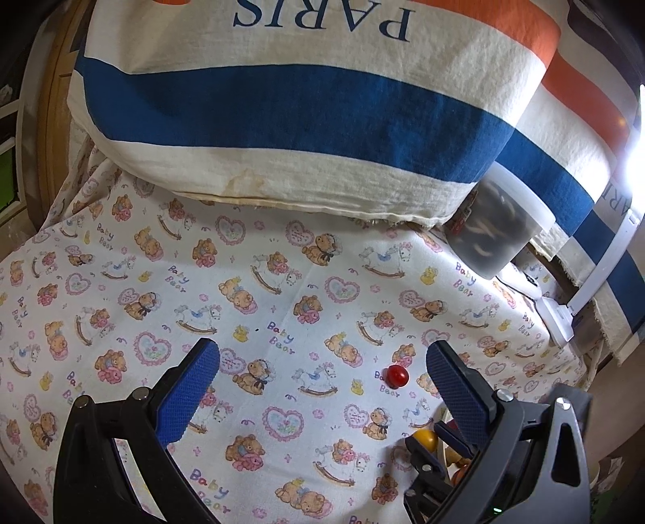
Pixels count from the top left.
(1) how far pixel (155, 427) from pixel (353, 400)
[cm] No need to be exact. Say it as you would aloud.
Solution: twenty-one centimetres
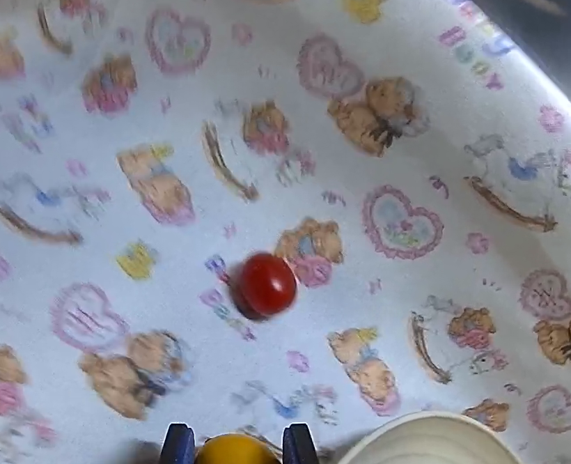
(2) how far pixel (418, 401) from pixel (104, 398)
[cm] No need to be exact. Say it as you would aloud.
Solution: fifteen centimetres
